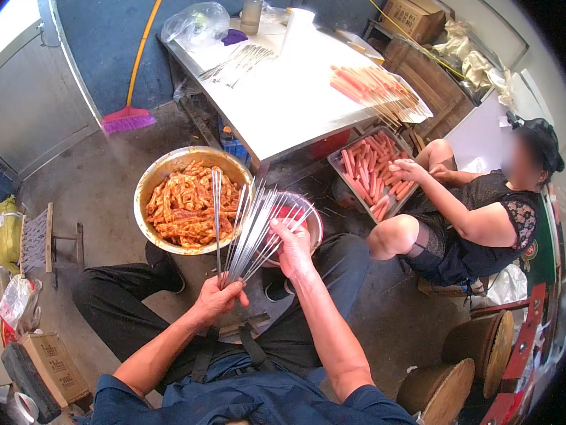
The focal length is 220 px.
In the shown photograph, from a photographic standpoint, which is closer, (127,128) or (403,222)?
(403,222)

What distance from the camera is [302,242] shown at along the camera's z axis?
0.409m

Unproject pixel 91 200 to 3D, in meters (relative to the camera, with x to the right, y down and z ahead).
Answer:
(-0.876, -0.062, 0.708)

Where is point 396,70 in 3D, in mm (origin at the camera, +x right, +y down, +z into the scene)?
(815, -974, 1108)

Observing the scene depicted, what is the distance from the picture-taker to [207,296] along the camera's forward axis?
369 mm

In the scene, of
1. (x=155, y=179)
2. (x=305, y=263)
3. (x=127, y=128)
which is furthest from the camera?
(x=127, y=128)

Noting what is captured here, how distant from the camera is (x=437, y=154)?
31.41 inches

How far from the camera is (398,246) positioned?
548 millimetres

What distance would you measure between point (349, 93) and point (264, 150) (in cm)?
37.1

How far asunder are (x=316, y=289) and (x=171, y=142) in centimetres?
95.2

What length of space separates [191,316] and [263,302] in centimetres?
48.1

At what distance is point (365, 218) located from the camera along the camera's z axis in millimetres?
1019

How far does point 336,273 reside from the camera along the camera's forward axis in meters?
0.420

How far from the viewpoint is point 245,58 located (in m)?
0.551

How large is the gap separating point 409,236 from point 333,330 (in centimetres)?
34.1

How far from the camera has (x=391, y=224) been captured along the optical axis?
55.7 centimetres

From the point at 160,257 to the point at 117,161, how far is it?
0.560 m

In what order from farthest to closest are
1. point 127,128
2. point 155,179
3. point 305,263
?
point 127,128, point 155,179, point 305,263

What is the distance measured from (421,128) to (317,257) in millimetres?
1264

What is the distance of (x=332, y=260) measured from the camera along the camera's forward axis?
17.25 inches

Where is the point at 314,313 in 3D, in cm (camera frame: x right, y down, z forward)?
(6.2, 18.6, 37.2)

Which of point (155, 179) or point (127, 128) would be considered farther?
point (127, 128)
